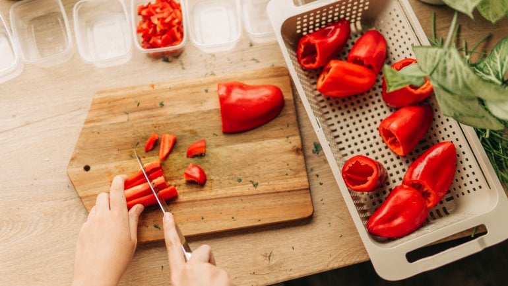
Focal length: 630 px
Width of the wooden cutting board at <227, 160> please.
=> 0.252 m
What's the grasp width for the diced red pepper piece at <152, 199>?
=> 0.017 m
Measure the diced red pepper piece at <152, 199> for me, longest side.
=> 0.079 m
